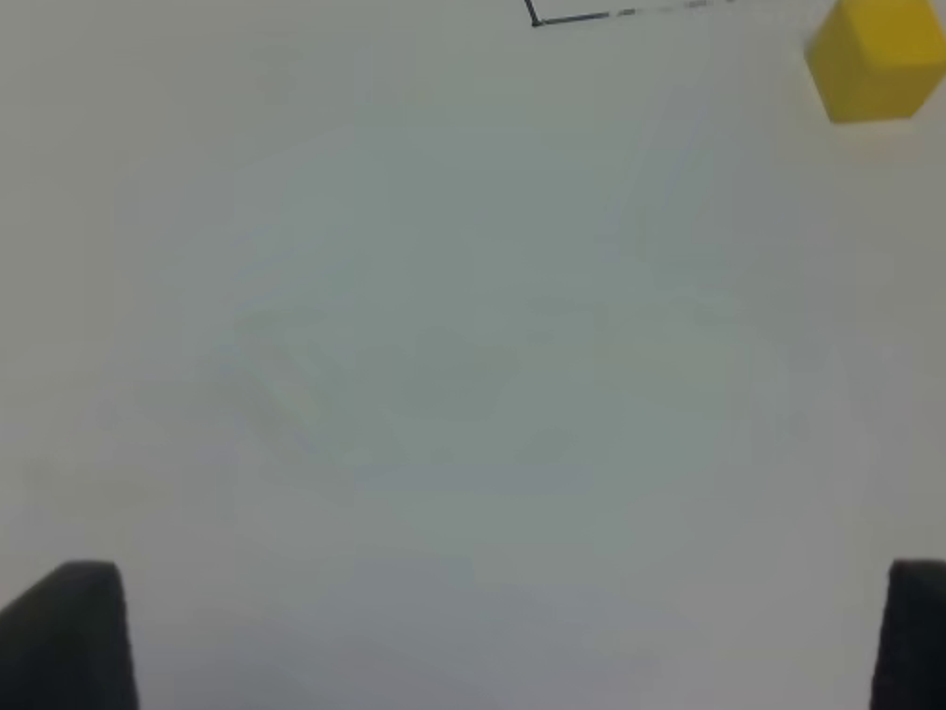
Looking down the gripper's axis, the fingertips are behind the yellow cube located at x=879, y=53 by 36 cm.
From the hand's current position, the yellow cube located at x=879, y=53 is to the right.
